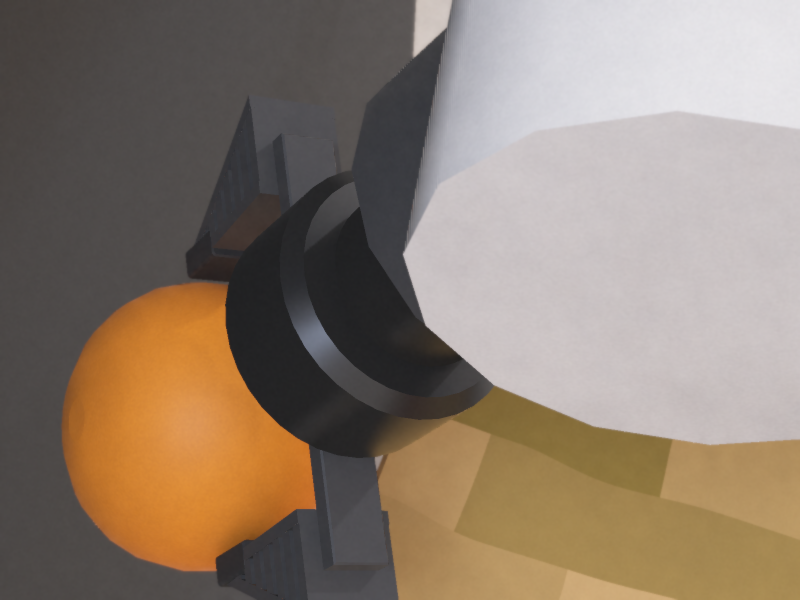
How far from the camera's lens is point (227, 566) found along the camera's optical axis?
476mm

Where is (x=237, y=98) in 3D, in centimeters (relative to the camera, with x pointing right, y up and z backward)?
(-7.1, 8.8, -80.6)

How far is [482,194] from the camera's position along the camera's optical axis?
29.7cm

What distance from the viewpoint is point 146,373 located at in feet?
1.55

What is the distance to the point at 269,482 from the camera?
476 mm

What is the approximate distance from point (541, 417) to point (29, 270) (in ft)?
0.60

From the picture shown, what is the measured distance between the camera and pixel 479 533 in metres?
0.61

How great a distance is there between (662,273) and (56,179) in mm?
352

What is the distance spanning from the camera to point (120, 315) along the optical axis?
19.46 inches

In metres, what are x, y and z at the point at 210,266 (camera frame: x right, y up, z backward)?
(-0.052, 0.009, -0.505)

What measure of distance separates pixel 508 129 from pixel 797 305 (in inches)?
2.40

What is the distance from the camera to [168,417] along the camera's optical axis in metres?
0.47

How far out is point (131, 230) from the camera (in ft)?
2.35

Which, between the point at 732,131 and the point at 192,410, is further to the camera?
the point at 192,410

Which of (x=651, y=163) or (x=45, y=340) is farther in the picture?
(x=45, y=340)

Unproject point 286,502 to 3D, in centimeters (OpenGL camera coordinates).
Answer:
(-3.0, -5.3, -48.3)

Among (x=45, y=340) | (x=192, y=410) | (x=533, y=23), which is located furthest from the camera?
(x=45, y=340)

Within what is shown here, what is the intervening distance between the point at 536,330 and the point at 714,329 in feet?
0.10

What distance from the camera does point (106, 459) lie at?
47.6 centimetres

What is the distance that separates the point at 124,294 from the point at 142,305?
24.3 cm

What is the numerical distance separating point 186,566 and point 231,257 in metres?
0.08

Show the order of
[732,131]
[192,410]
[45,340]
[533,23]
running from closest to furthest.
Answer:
[732,131] < [533,23] < [192,410] < [45,340]
